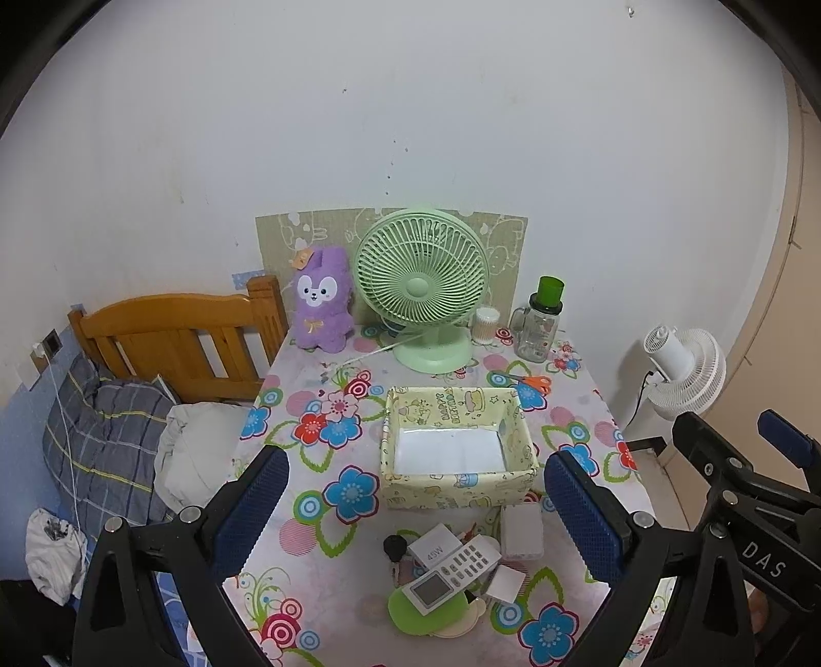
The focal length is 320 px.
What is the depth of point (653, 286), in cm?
70.2
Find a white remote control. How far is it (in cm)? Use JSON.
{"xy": [474, 559], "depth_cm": 32.0}
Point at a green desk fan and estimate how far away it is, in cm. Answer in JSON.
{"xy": [420, 265], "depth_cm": 44.6}
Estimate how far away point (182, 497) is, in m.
0.461
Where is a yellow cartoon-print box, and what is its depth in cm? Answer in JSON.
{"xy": [471, 431], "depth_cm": 51.1}
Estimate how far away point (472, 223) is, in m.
0.621
